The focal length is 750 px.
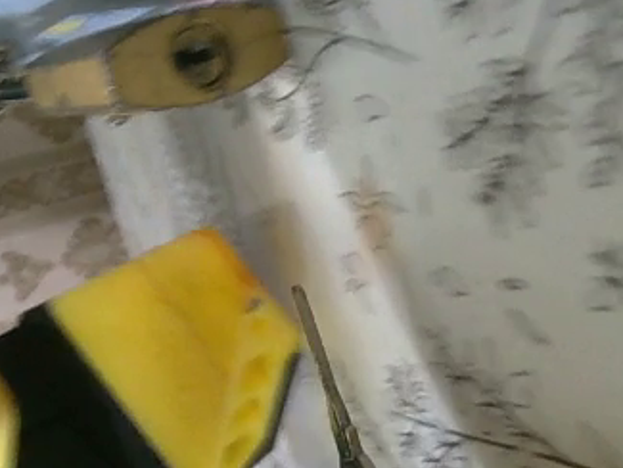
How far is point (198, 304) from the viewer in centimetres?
14.4

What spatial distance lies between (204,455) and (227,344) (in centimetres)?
2.4

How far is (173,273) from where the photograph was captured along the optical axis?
0.146 metres

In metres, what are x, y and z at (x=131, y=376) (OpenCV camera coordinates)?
(-0.035, 0.028, 0.148)

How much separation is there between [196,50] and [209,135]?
0.081 meters

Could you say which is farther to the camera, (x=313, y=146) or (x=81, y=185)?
(x=81, y=185)

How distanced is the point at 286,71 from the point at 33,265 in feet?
2.126

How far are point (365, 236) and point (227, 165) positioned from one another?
7.8 centimetres

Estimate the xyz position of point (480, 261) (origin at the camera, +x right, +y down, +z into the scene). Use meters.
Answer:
(0.018, 0.003, 0.077)

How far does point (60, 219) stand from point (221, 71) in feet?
2.115

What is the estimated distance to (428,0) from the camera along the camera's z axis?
0.232ft

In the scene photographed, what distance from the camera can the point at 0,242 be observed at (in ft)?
2.290

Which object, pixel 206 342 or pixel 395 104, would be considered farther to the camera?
pixel 206 342

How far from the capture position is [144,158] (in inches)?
13.04

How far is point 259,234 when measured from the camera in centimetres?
16.9

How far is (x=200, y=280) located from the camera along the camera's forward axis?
0.144 m

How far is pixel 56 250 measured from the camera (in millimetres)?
715

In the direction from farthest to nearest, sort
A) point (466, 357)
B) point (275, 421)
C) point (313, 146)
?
1. point (275, 421)
2. point (313, 146)
3. point (466, 357)

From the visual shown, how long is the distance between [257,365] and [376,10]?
8.5cm

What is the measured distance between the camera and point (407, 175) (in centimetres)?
8.7

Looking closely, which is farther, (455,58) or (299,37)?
(299,37)

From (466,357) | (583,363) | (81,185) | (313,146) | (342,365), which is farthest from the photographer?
(81,185)

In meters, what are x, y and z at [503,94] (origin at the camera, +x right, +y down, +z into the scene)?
(0.017, -0.012, 0.064)
